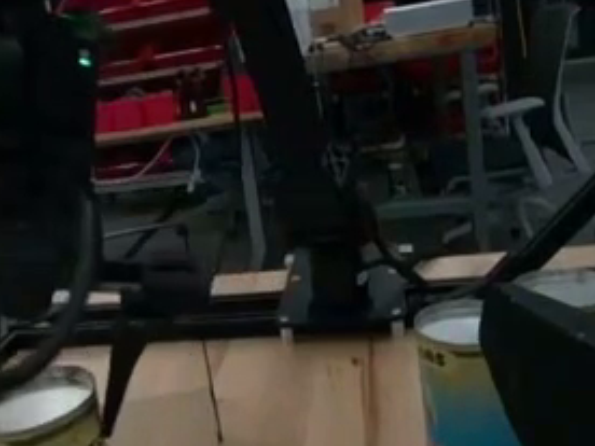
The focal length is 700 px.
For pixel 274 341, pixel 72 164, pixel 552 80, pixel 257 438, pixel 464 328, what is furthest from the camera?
pixel 552 80

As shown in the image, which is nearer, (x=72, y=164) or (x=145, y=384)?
(x=72, y=164)

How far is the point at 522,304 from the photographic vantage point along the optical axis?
0.10 metres

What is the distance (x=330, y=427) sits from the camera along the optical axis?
56.0 centimetres

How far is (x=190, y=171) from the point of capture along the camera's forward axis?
343.1 centimetres

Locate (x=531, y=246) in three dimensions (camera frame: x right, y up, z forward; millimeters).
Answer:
(218, -22, 704)

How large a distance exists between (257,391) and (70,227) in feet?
1.19

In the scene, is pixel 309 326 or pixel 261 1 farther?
pixel 309 326

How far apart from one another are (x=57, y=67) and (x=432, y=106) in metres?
2.76

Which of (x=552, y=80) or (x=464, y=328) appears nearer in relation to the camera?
(x=464, y=328)

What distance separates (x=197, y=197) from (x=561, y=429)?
11.280 feet

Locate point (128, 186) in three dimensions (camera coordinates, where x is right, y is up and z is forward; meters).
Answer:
(-0.842, 0.181, 3.378)

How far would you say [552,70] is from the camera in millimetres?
2885

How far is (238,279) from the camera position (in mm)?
846

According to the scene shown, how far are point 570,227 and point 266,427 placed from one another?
1.115ft

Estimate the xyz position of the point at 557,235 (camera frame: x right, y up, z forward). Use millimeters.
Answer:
(238, -11, 692)

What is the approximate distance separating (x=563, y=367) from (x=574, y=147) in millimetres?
3020

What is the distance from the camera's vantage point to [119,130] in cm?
302.4

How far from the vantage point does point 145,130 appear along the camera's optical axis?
295.4cm

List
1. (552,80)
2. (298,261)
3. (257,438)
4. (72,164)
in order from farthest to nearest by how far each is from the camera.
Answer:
(552,80), (298,261), (257,438), (72,164)

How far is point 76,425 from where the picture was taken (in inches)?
13.38

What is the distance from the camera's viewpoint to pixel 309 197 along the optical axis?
0.66 meters

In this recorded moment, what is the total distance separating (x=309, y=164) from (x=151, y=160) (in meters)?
2.85
